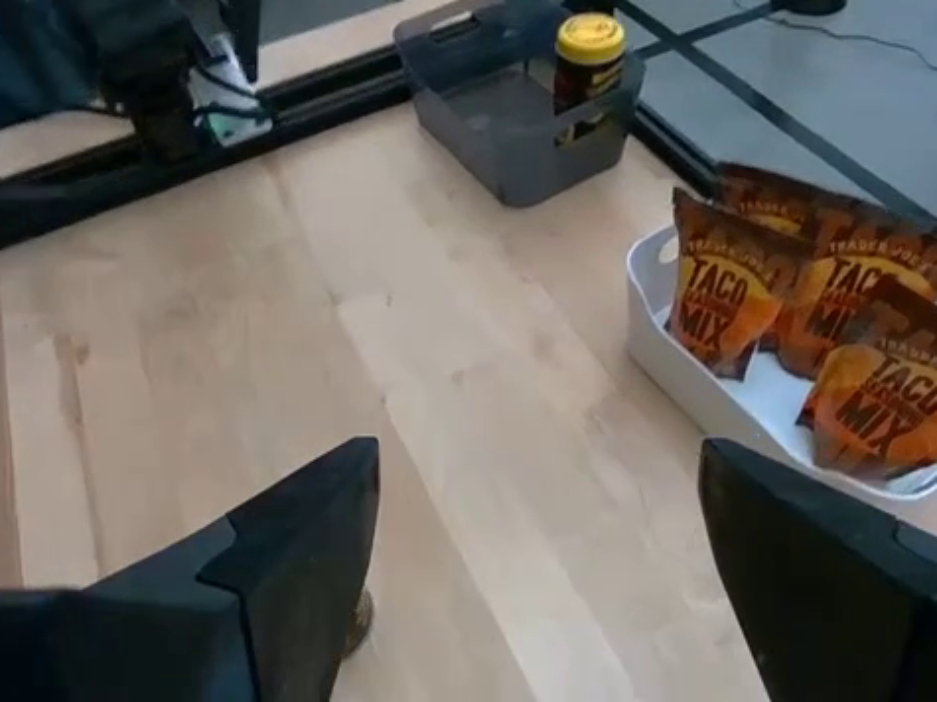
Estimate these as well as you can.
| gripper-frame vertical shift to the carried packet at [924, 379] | Down by 6.5 centimetres. |
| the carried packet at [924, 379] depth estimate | 30.3 centimetres. |
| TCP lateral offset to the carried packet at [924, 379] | Right by 20.3 centimetres. |
